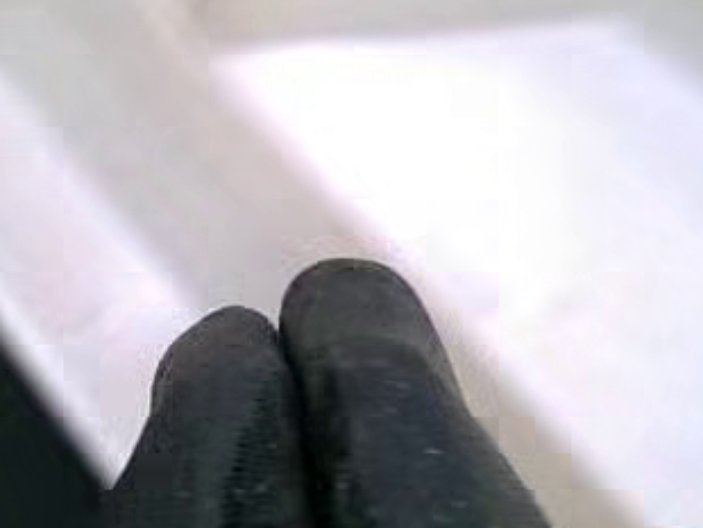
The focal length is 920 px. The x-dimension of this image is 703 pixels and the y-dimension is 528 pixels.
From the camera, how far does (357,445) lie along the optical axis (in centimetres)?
6.6

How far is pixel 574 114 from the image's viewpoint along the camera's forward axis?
0.171 meters

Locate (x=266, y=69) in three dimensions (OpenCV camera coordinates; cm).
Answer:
(-1.7, -3.8, 17.4)

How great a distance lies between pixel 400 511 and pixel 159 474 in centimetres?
1.6

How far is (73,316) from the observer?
5.78 inches

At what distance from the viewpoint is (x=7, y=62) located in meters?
0.168

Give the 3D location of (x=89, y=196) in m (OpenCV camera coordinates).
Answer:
(-0.047, -0.012, 0.157)

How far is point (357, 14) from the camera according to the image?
178mm

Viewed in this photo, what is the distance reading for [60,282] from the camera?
0.149 m

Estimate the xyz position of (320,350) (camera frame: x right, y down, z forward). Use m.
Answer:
(-0.003, 0.007, 0.077)

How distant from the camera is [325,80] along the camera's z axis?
0.172 meters

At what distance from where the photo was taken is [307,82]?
171 mm

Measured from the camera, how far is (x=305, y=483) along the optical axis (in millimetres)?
65
